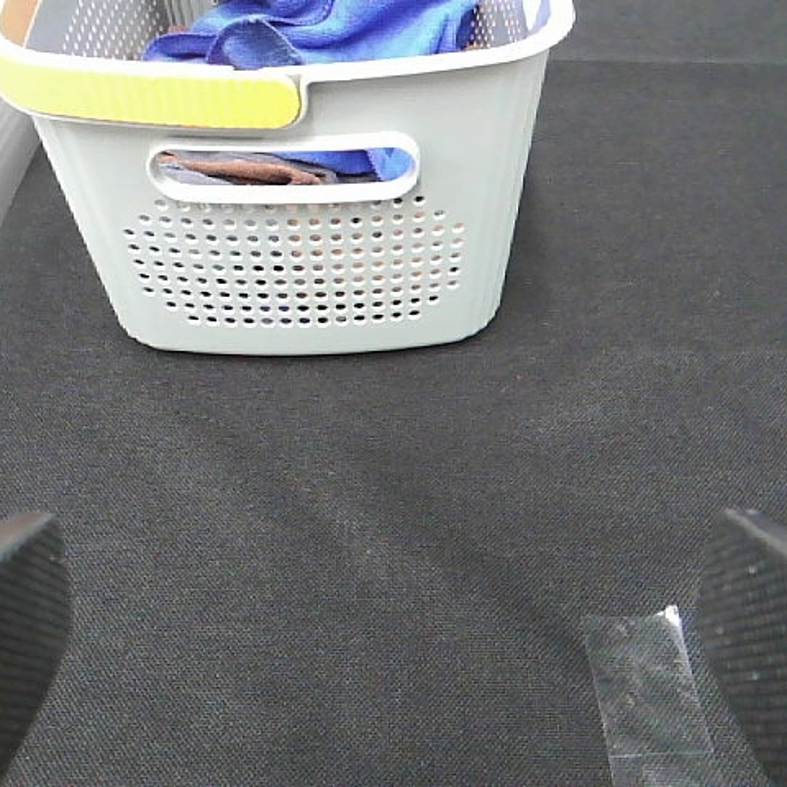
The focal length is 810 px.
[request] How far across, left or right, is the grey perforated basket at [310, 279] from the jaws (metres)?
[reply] left: 0.036 metres
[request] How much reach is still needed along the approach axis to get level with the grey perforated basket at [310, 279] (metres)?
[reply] approx. 0.314 metres
